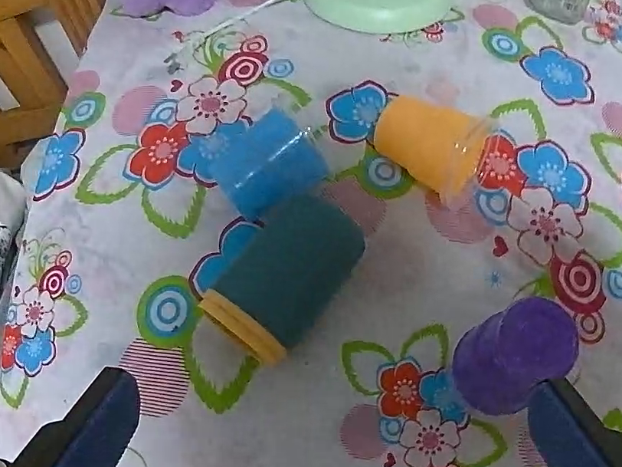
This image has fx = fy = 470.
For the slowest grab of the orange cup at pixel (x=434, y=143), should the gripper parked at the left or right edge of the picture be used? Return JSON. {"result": "left"}
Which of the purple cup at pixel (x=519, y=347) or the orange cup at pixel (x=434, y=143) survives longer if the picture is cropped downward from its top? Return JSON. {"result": "the purple cup"}
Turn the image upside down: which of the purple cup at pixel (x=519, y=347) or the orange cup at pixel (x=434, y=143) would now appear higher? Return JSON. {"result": "the purple cup"}
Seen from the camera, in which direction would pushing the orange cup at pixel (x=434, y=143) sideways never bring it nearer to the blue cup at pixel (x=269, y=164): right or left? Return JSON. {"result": "right"}
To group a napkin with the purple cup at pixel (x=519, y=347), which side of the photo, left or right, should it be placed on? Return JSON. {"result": "right"}
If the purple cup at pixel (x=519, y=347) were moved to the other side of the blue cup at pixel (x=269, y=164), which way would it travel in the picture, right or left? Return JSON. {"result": "left"}
